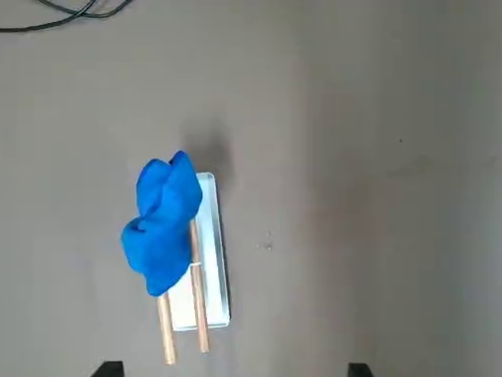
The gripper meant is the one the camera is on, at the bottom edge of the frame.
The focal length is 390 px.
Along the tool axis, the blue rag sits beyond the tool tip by 0.277 meters.
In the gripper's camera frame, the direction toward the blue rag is up.
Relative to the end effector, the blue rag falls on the left.
